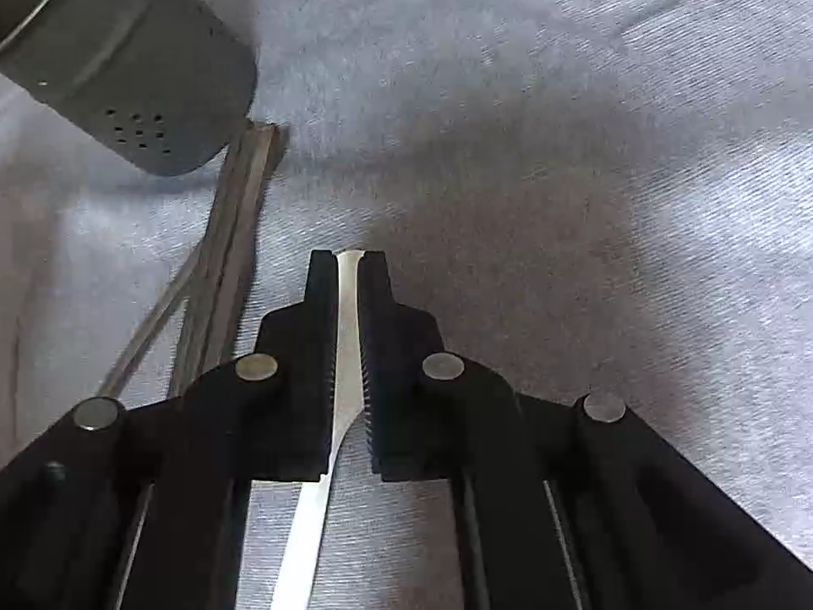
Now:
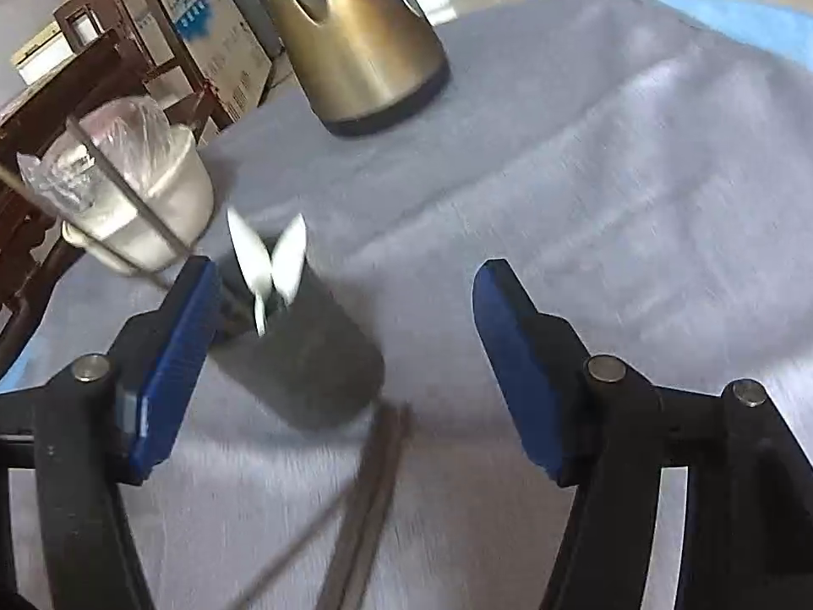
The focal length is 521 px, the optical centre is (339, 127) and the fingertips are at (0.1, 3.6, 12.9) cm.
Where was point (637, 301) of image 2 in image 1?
out of view
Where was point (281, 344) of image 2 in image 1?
[74, 35]
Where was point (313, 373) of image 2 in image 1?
[131, 80]
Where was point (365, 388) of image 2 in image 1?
[223, 103]
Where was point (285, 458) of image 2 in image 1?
[132, 214]
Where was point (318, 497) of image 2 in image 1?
[169, 259]
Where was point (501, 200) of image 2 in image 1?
out of view
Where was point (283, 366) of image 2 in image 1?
[85, 71]
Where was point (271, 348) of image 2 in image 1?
[59, 42]
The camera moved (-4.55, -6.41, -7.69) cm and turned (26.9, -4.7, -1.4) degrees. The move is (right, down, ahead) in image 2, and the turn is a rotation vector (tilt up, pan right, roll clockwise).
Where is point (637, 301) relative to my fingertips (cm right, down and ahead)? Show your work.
In image 1: out of view, so can't triangulate
Estimated depth ≈ 23.9 cm
Right of the camera ≈ 16.3 cm
Down from the camera ≈ 9.5 cm
From the fingertips = (right, down, depth) - fingertips = (16.3, 9.5, 23.9) - (0.1, 3.6, 12.9) = (16.2, 5.9, 11.0) cm
Between the fingers? no
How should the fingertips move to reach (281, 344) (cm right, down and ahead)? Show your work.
In image 1: (74, 35)
Lens distortion: too large to triangulate
Estimated depth ≈ 23.4 cm
Right of the camera ≈ -2.8 cm
Down from the camera ≈ 10.5 cm
From the fingertips = (right, down, depth) - fingertips = (-2.8, 10.5, 23.4) - (0.1, 3.6, 12.9) = (-2.9, 6.9, 10.5) cm
Between the fingers? no
